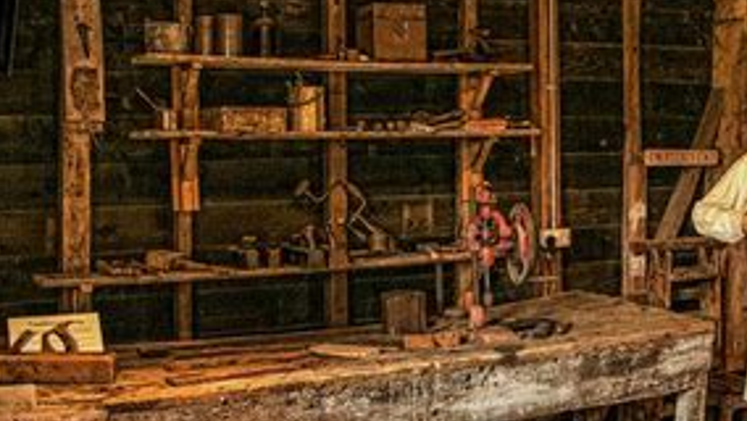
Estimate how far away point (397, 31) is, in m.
5.172
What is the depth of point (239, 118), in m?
4.855
